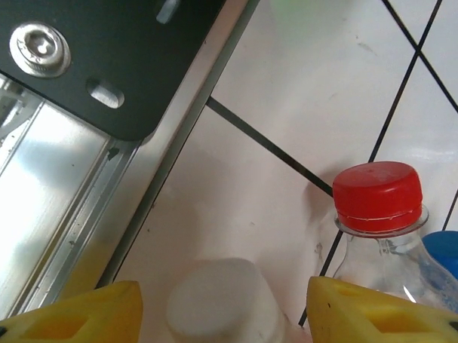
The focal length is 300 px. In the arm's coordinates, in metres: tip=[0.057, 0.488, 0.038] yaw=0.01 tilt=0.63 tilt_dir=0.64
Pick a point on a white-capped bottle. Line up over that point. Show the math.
White-capped bottle: pixel (220, 305)
Where the gripper would land: (189, 268)
Gap right in the image ≈ 0.009 m
Gap up in the image ≈ -0.014 m
Image right, in the arm's axes = (cos(yaw), sin(yaw)) = (cos(0.01), sin(0.01)) = (1.000, 0.010)
Image up, in the arm's axes = (-sin(yaw), cos(yaw)) = (-0.010, 1.000)
Move = gap right × image right + gap up × image up = 0.009 × (1.000, 0.010) + (-0.014) × (-0.010, 1.000) = (0.009, -0.014) m
New position = tip + move = (0.057, 0.488) + (0.009, -0.014) = (0.066, 0.474) m
Distance to move = √(0.009² + (-0.014)²) = 0.017 m
Lined up already (within 0.02 m)? 0.017 < 0.02, so yes
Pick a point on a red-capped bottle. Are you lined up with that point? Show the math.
Red-capped bottle: pixel (376, 197)
Where the gripper would land: (189, 268)
Gap right in the image ≈ 0.052 m
Gap up in the image ≈ 0.027 m
Image right, in the arm's axes = (cos(yaw), sin(yaw)) = (cos(0.01), sin(0.01)) = (1.000, 0.010)
Image up, in the arm's axes = (-sin(yaw), cos(yaw)) = (-0.010, 1.000)
Move = gap right × image right + gap up × image up = 0.052 × (1.000, 0.010) + 0.027 × (-0.010, 1.000) = (0.052, 0.028) m
New position = tip + move = (0.057, 0.488) + (0.052, 0.028) = (0.109, 0.516) m
Distance to move = √(0.052² + 0.028²) = 0.059 m
Lined up (within 0.02 m)? 0.059 ≥ 0.02, so no
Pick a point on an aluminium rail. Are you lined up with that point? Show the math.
Aluminium rail: pixel (66, 218)
Where the gripper would land: (189, 268)
Gap right in the image ≈ -0.041 m
Gap up in the image ≈ 0.025 m
Image right, in the arm's axes = (cos(yaw), sin(yaw)) = (cos(0.01), sin(0.01)) = (1.000, 0.010)
Image up, in the arm's axes = (-sin(yaw), cos(yaw)) = (-0.010, 1.000)
Move = gap right × image right + gap up × image up = -0.041 × (1.000, 0.010) + 0.025 × (-0.010, 1.000) = (-0.041, 0.025) m
New position = tip + move = (0.057, 0.488) + (-0.041, 0.025) = (0.016, 0.513) m
Distance to move = √((-0.041)² + 0.025²) = 0.048 m
Lined up (within 0.02 m)? 0.048 ≥ 0.02, so no
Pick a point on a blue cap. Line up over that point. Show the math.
Blue cap: pixel (445, 252)
Where the gripper would land: (189, 268)
Gap right in the image ≈ 0.136 m
Gap up in the image ≈ -0.011 m, after correcting for the viewing angle (in raw pixels, the point is above the landing spot)
Image right, in the arm's axes = (cos(yaw), sin(yaw)) = (cos(0.01), sin(0.01)) = (1.000, 0.010)
Image up, in the arm's axes = (-sin(yaw), cos(yaw)) = (-0.010, 1.000)
Move = gap right × image right + gap up × image up = 0.136 × (1.000, 0.010) + (-0.011) × (-0.010, 1.000) = (0.136, -0.010) m
New position = tip + move = (0.057, 0.488) + (0.136, -0.010) = (0.193, 0.478) m
Distance to move = √(0.136² + (-0.010)²) = 0.136 m
Lined up already (within 0.02 m)? 0.136 ≥ 0.02, so no
